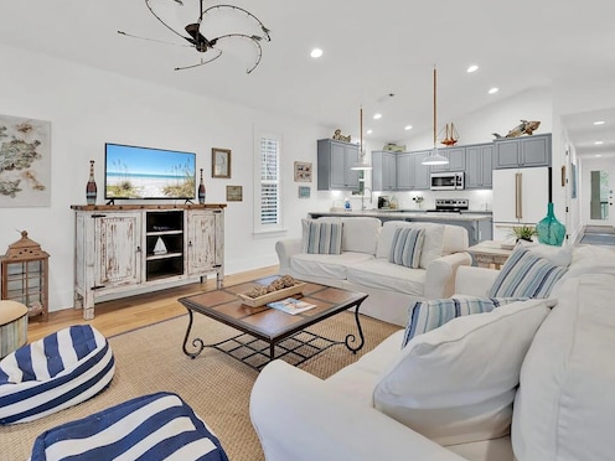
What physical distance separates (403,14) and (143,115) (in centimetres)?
316

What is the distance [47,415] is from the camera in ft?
6.44

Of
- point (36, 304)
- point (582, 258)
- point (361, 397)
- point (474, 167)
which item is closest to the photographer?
point (361, 397)

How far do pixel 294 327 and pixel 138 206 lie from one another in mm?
2688

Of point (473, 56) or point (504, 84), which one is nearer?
point (473, 56)

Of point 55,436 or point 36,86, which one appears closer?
point 55,436

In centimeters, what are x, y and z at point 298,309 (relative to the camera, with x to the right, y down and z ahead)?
(-6, 53, 246)

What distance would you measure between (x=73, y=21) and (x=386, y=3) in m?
2.85

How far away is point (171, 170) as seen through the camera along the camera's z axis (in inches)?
188

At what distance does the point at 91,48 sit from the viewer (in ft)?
12.4

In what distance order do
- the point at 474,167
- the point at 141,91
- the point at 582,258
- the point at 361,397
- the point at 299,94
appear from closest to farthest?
the point at 361,397 → the point at 582,258 → the point at 141,91 → the point at 299,94 → the point at 474,167

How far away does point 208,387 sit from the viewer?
7.56 ft

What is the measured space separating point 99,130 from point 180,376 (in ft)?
10.2

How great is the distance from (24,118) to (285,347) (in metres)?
3.36

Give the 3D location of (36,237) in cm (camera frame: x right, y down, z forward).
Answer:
(-276, 7, 375)

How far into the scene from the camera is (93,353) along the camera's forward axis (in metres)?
2.20

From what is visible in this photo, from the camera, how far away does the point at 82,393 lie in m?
2.08

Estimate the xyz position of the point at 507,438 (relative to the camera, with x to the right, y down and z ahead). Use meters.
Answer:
(0.54, 0.56, 0.99)

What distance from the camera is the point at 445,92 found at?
20.7 feet

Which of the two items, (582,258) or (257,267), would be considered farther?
(257,267)

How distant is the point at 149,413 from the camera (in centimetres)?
151

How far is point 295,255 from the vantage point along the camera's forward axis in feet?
13.9

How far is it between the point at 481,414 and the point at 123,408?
1.43 meters
